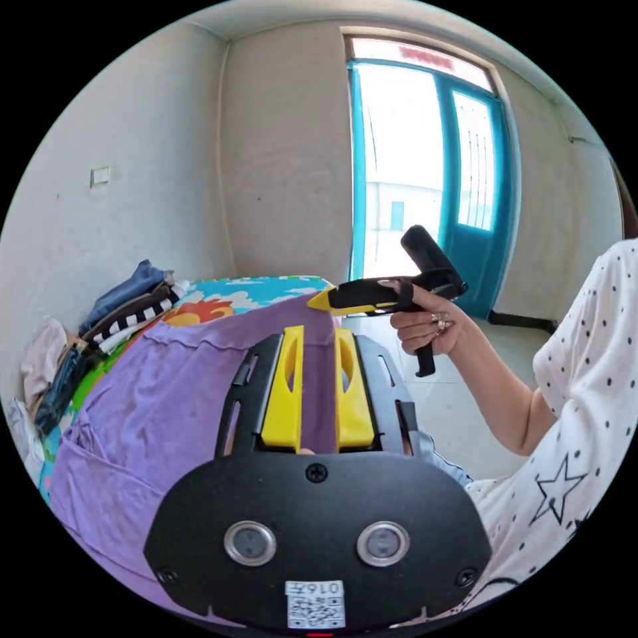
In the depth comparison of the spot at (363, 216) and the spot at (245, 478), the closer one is the spot at (245, 478).
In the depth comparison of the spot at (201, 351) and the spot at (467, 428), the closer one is the spot at (201, 351).
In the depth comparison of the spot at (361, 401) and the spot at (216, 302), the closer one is the spot at (361, 401).
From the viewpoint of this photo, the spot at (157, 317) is 0.60 m away.
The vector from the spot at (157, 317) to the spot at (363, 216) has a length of 1.63 m.
